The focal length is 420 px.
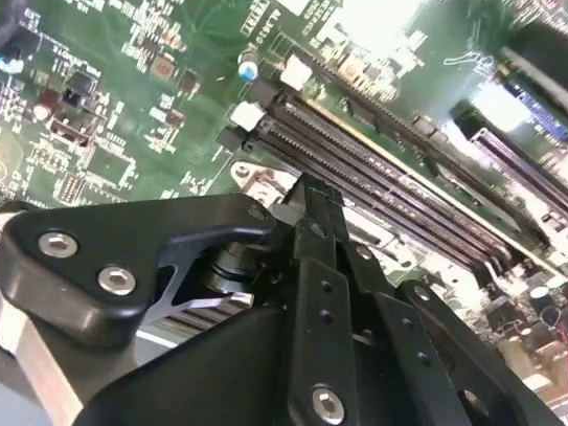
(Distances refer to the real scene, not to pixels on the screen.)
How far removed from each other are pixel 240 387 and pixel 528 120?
5.87 inches

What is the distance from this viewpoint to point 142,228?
87mm

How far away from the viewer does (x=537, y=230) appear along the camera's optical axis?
0.185 meters

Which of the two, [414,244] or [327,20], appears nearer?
[327,20]

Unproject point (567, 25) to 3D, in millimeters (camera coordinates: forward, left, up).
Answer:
(135, -93, 62)

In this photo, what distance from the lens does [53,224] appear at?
7.6cm

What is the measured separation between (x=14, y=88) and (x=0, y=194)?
5.4 cm

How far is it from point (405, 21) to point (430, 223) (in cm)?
8.9

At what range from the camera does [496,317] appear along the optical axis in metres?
0.230

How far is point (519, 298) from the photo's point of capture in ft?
0.737

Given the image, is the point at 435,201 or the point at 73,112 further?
the point at 435,201

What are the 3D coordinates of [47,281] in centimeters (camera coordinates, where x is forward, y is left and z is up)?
(6.7, 3.8, -1.1)

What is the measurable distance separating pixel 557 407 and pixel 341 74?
0.219m

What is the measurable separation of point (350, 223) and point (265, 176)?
1.81 inches

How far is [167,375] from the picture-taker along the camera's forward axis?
64 millimetres

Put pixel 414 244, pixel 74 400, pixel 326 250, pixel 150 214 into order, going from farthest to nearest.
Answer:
1. pixel 414 244
2. pixel 326 250
3. pixel 150 214
4. pixel 74 400

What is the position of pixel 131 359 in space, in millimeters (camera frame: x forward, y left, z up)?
(72, 27, -26)

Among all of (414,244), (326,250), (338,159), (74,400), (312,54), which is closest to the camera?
(74,400)

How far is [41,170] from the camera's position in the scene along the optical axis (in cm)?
17.1

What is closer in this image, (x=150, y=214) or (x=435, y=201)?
(x=150, y=214)

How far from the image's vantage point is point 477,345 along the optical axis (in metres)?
0.107

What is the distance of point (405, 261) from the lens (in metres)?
0.204

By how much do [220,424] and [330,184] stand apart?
0.405ft
